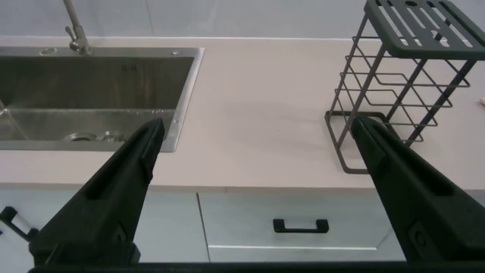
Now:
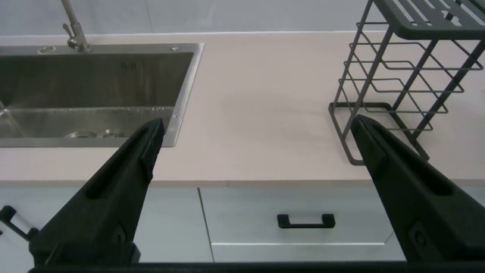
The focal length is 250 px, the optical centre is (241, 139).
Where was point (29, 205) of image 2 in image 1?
[30, 207]
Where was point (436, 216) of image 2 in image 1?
on the gripper
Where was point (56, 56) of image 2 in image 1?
[57, 58]
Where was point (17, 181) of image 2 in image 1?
[20, 183]
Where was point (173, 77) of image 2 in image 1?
[173, 81]
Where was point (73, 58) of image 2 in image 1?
[74, 60]
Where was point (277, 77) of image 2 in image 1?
[275, 85]
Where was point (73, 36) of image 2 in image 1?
[75, 39]
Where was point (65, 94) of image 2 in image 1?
[65, 95]
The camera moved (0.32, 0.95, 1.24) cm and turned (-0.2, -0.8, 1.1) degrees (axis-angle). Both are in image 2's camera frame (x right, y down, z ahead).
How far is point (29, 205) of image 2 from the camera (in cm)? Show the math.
In image 1: (30, 207)
Lens distortion: small
With the camera's turn undone = (30, 207) rotated by (0.2, 0.8, -1.1) degrees = (37, 209)
Disparity in x = 37 − 29 = 8 px, too small to triangulate
Depth ≈ 41.3 cm
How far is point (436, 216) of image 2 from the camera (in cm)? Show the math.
In image 1: it moves with the camera, so can't triangulate
Depth ≈ 7.2 cm
